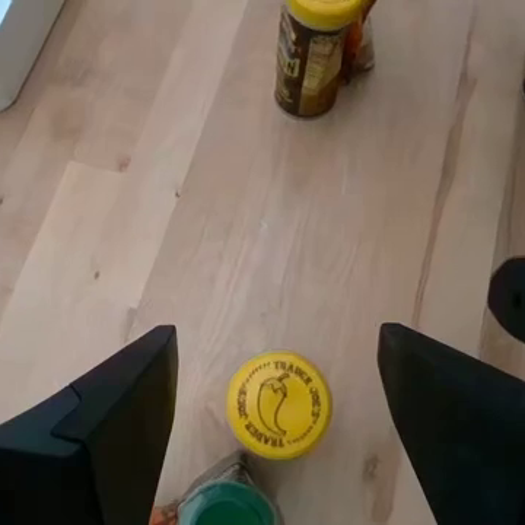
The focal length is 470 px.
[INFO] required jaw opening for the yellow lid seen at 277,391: 4.6 cm.
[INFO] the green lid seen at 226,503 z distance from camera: 20.2 cm.
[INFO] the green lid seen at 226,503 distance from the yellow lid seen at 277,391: 5.2 cm.
